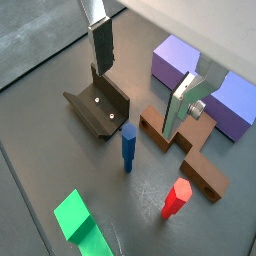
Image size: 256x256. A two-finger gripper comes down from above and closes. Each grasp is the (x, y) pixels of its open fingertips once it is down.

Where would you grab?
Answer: [[164, 183], [188, 215]]

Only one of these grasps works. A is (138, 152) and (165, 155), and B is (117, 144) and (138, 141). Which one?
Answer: B

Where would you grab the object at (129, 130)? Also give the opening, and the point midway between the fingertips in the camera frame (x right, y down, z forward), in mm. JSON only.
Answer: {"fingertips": [[115, 144], [142, 145]], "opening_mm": 41, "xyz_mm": [6, 21, 245]}

